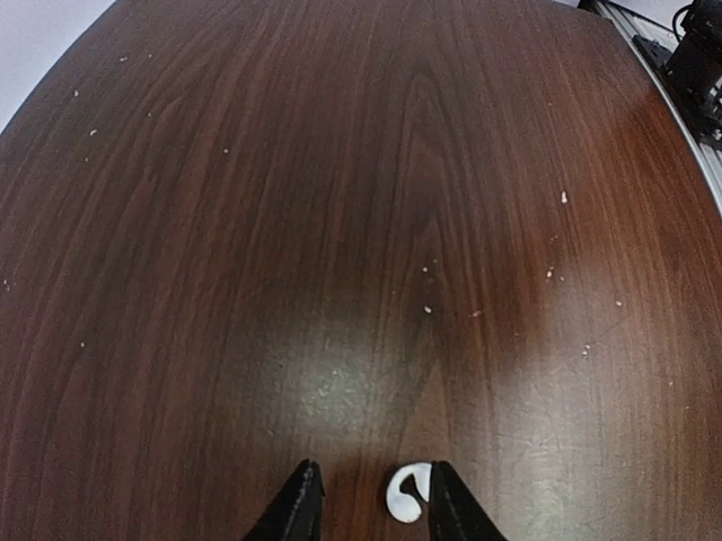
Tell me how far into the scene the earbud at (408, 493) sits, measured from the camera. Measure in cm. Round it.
about 15 cm
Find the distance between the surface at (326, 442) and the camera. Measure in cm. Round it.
about 16 cm
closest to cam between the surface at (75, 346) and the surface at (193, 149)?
the surface at (75, 346)
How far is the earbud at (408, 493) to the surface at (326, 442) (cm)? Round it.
about 4 cm
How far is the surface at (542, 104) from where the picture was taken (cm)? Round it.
about 26 cm
